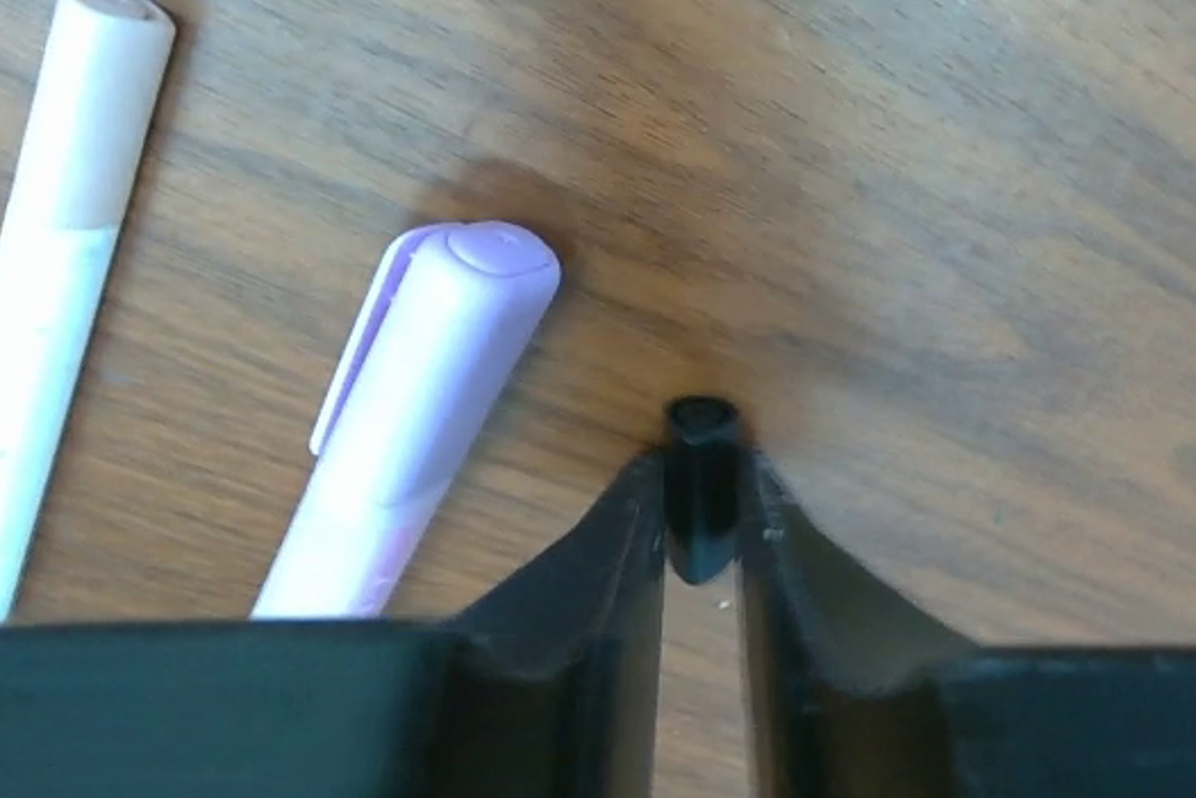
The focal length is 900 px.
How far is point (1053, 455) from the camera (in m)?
0.15
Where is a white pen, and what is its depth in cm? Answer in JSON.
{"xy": [110, 39], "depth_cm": 10.4}
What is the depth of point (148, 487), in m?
0.15
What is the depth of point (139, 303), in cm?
13.0
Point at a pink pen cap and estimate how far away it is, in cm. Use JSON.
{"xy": [458, 298], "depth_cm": 11.1}
